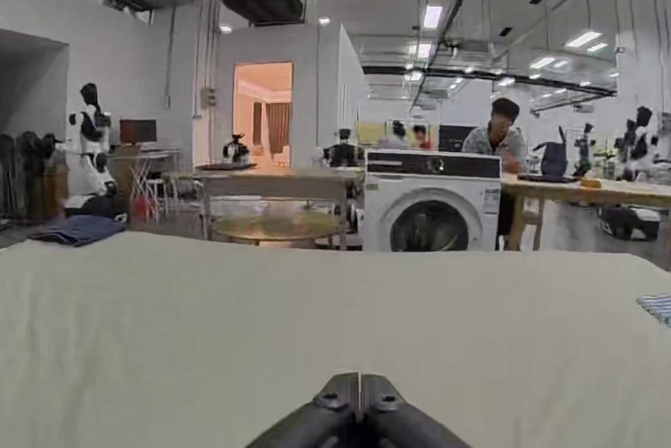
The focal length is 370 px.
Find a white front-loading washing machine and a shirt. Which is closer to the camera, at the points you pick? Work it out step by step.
White front-loading washing machine: at (421, 199), depth: about 153.8 cm
Shirt: at (512, 147), depth: about 243.7 cm
Depths: 153.8 < 243.7
Answer: white front-loading washing machine
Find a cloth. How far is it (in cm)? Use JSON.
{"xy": [78, 230], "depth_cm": 92.1}
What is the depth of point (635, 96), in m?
5.050
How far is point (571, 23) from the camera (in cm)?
650.4
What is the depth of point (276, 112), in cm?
648.8
